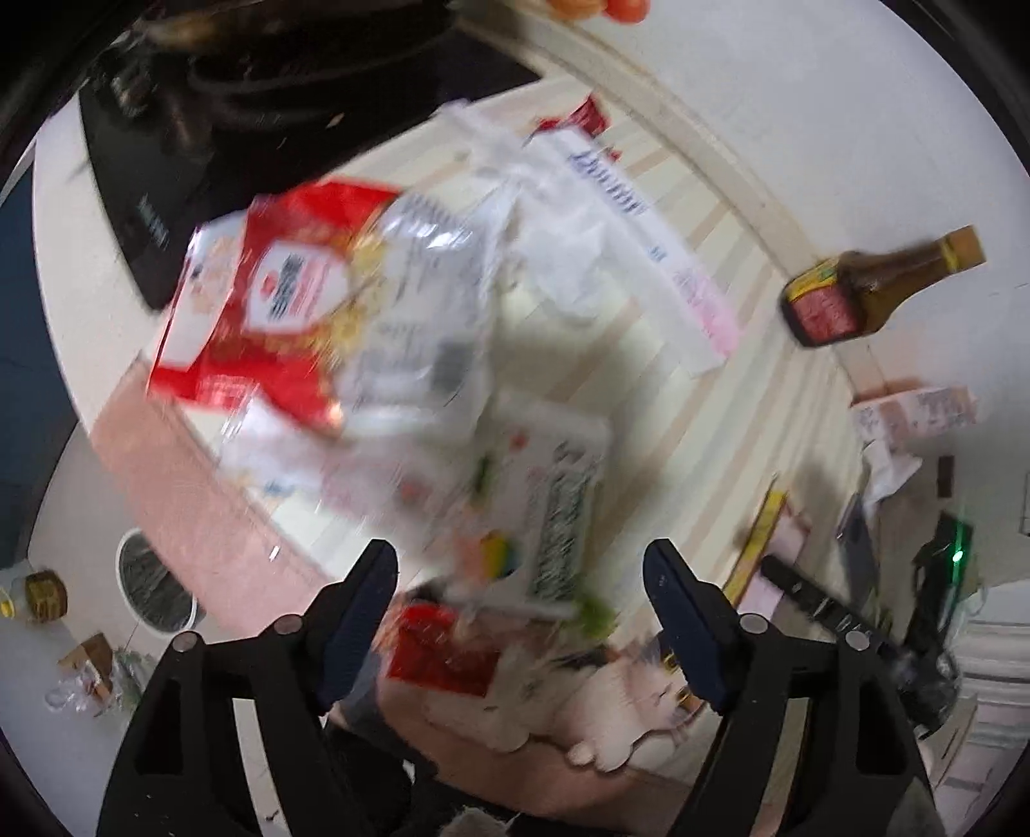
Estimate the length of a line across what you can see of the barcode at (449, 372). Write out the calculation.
True size ≈ 2.8 cm
Endpoints: (442, 393), (459, 343)
Apparent size = √((459 − 442)² + (393 − 343)²) = 53 px
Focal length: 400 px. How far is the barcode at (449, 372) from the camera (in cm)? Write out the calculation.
Depth = focal length × true size ÷ apparent size = 400 × 2.8 ÷ 53 = 21.1 cm
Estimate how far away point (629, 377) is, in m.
0.243
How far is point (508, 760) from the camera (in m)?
0.198
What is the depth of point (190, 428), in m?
0.168
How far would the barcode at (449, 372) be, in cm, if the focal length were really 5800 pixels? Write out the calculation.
Depth = focal length × true size ÷ apparent size = 5800 × 2.8 ÷ 53 = 306.4 cm
